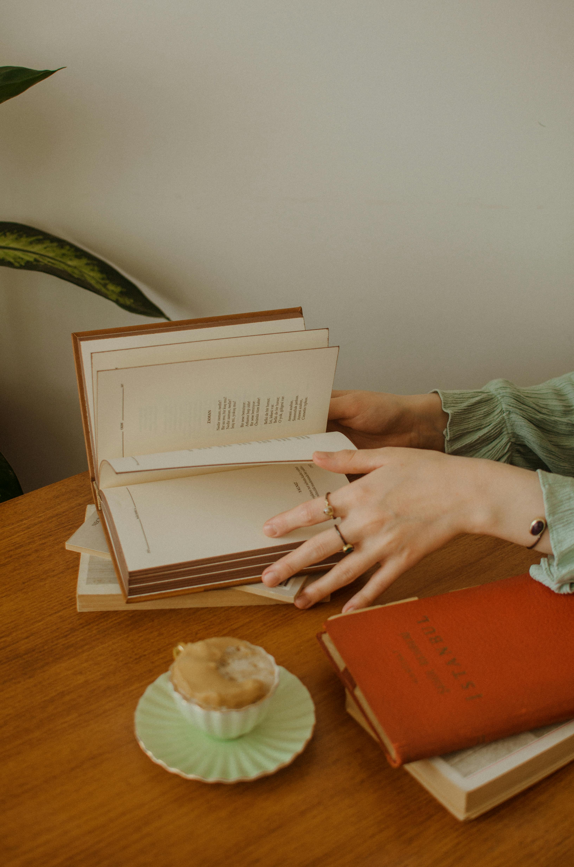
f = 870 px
Query: Do you know how wide the dessert in ramekin @ (223,685) is?
(A) 2.6 inches (B) 3.7 inches
Result: A
Query: How wide does the hand have to open to take the fluted white ramekin @ (226,715)?
(A) 2.3 inches (B) 4.6 inches
Result: A
Query: The length of the mint green plate is what?
(A) 4.5 inches (B) 2.5 inches
Result: A
